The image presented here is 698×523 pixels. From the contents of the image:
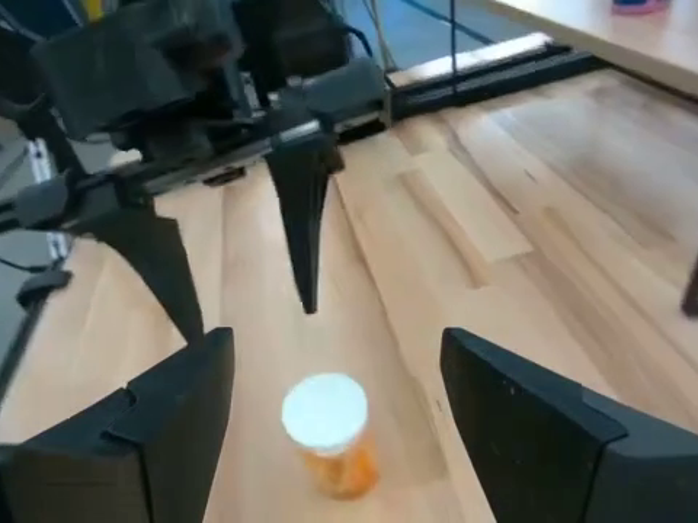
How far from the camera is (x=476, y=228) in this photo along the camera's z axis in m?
0.442

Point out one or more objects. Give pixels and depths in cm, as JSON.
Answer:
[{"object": "orange bottle", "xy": [330, 427], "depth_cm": 23.3}]

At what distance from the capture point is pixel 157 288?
21.3cm

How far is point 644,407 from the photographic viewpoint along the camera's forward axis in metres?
0.290

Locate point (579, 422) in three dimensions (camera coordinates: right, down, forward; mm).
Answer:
(31, 22, 67)

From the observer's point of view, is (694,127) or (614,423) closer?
(614,423)

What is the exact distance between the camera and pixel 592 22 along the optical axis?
0.366 m

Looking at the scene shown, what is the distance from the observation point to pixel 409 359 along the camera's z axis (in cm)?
34.1

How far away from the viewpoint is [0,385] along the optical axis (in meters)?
0.387

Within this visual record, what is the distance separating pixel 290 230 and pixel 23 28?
0.501 m

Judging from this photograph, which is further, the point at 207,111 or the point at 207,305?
the point at 207,305

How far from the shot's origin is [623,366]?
1.024 ft

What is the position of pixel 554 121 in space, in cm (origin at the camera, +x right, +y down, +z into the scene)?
(23.5, -16.2, 56.9)

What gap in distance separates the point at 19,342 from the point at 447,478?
0.411 meters

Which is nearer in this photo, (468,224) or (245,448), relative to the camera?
(245,448)

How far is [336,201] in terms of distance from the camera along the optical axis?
1.702 feet

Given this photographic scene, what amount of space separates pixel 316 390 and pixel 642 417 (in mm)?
198
